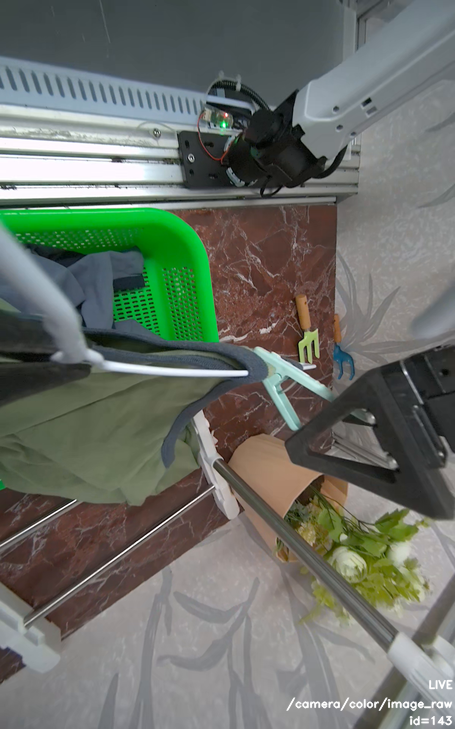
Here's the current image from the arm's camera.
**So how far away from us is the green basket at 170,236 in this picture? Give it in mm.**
319 mm.

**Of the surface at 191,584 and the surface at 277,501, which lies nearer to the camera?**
The surface at 277,501.

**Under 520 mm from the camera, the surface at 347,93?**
Yes.

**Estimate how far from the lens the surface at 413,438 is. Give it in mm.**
111 mm.

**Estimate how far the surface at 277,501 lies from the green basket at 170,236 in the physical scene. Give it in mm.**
454 mm.

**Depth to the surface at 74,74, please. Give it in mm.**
296 mm.

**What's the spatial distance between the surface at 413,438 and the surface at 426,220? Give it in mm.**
591 mm.

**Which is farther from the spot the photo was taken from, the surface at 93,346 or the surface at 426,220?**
The surface at 426,220.

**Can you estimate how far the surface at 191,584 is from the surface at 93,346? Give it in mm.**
688 mm.

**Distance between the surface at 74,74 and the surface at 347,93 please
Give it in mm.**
288 mm.

